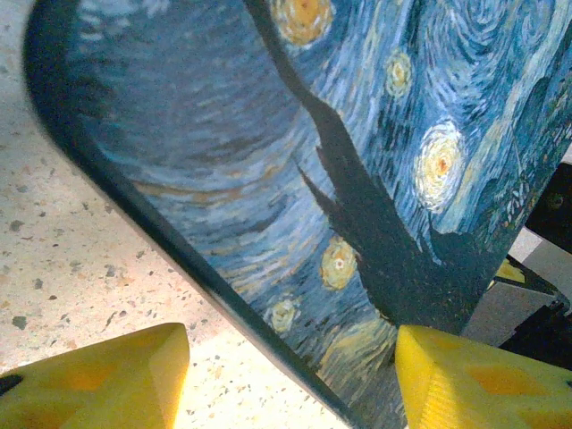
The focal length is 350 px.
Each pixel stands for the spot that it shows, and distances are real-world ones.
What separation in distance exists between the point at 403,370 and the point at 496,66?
0.279 ft

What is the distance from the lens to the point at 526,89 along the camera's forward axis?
4.24 inches

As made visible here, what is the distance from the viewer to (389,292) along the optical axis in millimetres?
83

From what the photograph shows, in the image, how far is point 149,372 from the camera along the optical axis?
0.229ft

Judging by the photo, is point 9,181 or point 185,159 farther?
point 9,181

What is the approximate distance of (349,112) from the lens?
0.208 ft

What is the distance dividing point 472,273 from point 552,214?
4.52 inches

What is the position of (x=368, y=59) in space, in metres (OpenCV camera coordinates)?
(0.015, -0.029, 0.064)

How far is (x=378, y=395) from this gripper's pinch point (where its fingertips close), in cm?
2.8

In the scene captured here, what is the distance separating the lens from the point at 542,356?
16.5cm

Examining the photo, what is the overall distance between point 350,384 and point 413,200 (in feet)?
0.153

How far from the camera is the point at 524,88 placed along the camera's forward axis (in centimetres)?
10.6

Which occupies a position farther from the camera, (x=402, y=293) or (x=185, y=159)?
(x=402, y=293)

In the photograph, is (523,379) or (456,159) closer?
(523,379)

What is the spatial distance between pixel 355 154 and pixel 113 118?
42 millimetres

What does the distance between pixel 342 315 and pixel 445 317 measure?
50 millimetres

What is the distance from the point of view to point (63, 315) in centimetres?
10.8

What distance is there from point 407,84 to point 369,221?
0.030 metres

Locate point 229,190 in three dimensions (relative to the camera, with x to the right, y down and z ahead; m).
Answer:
(-0.008, -0.003, 0.052)

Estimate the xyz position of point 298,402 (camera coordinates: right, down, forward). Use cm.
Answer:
(0.7, 10.1, 18.5)

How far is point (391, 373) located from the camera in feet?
0.313

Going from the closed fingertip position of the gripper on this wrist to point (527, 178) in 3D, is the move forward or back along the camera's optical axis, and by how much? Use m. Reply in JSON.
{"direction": "forward", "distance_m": 0.029}

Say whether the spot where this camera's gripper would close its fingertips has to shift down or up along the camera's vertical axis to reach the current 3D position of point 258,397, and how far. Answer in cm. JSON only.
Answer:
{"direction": "down", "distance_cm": 5.4}

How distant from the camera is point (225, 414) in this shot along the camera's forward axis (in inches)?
6.10

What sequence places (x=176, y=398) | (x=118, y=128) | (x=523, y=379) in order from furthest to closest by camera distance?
(x=176, y=398)
(x=523, y=379)
(x=118, y=128)

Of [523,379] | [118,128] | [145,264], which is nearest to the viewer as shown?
[118,128]

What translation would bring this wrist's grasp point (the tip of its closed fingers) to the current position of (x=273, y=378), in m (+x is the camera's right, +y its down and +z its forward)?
(-0.008, 0.046, 0.077)
